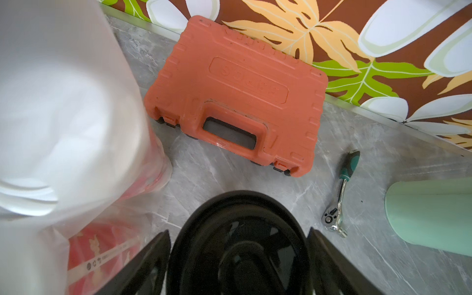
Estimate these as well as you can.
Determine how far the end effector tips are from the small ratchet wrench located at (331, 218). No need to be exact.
10 inches
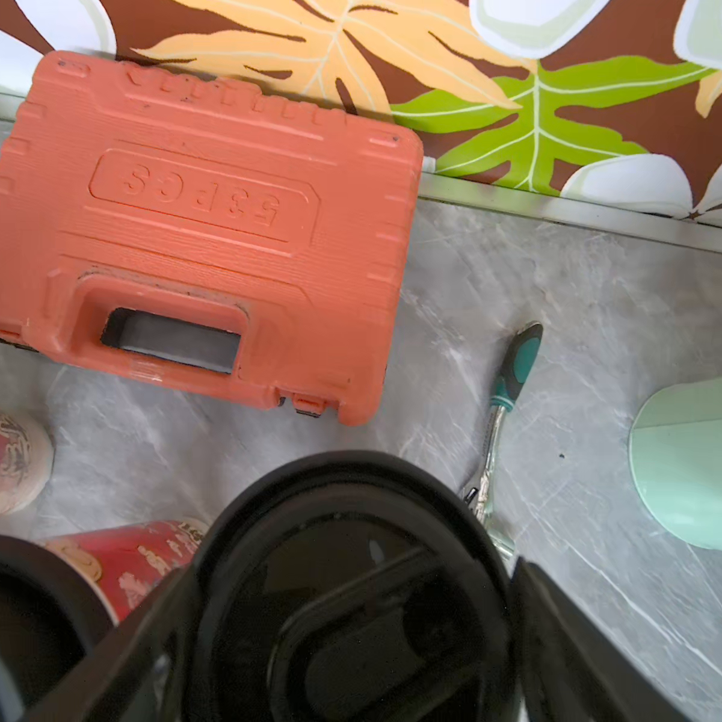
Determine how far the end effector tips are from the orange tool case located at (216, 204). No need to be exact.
9 inches
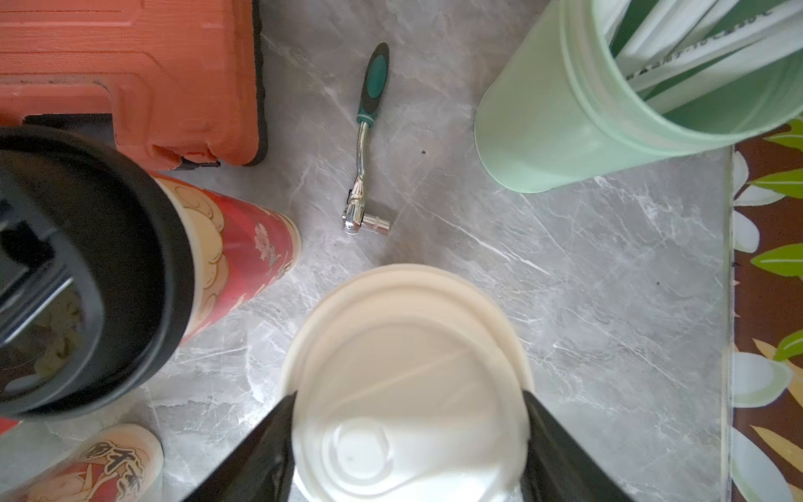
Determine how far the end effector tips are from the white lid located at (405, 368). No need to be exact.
1 inch
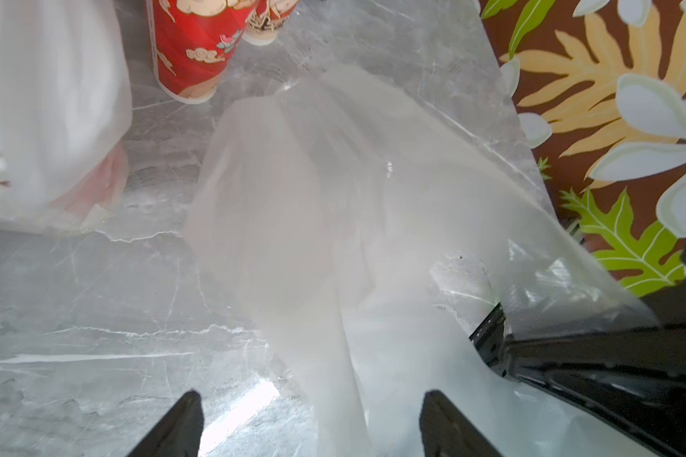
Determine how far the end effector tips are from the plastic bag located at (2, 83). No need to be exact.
5 inches
